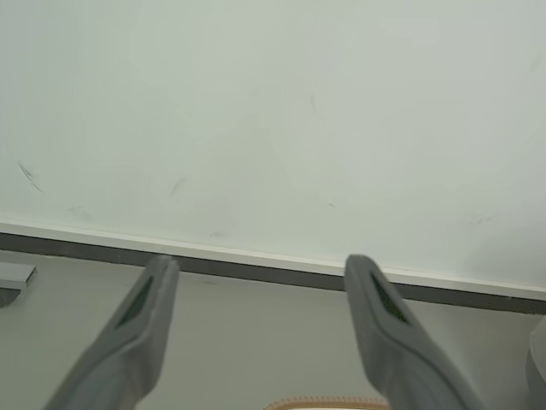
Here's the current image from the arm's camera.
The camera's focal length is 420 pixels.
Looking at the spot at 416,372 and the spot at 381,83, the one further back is the spot at 381,83.
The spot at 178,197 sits 74.9 cm from the camera.
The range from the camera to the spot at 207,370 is 64.0 cm.
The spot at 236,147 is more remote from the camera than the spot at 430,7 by 9.4 cm.
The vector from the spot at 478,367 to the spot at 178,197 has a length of 62.2 cm.
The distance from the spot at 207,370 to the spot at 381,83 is 52.2 cm.
